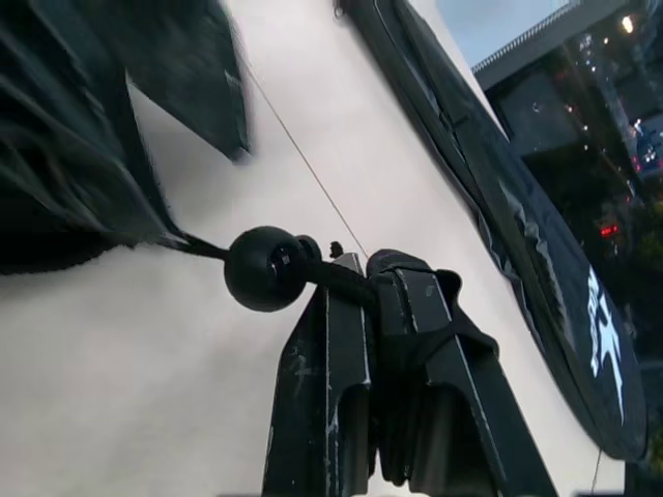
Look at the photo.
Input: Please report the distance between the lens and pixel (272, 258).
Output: approximately 8.8 centimetres
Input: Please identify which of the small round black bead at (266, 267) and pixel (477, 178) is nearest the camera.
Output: the small round black bead at (266, 267)
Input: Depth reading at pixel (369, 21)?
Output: approximately 33.9 centimetres
